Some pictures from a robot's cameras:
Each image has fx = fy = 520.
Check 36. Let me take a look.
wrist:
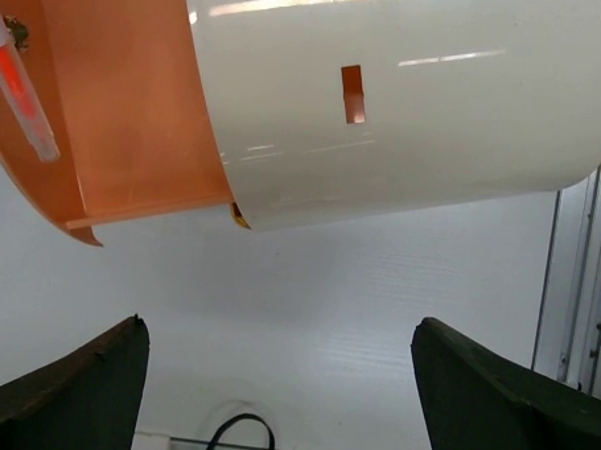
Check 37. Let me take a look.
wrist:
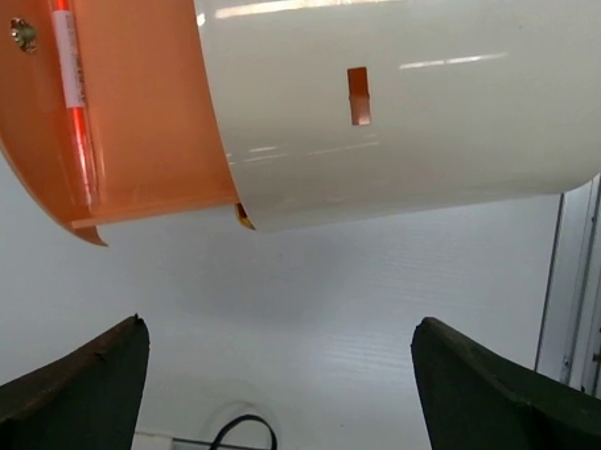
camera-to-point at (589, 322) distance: 46cm.
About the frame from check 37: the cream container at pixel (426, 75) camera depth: 20cm.
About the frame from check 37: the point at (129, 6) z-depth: 27cm.
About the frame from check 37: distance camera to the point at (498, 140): 22cm.
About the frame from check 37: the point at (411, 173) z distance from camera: 23cm.
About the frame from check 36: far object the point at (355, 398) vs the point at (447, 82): The point at (355, 398).
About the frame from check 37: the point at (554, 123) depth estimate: 21cm.
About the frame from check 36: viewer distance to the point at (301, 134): 21cm.
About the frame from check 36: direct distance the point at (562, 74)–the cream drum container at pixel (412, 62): 6cm.
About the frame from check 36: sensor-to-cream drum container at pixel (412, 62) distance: 19cm.
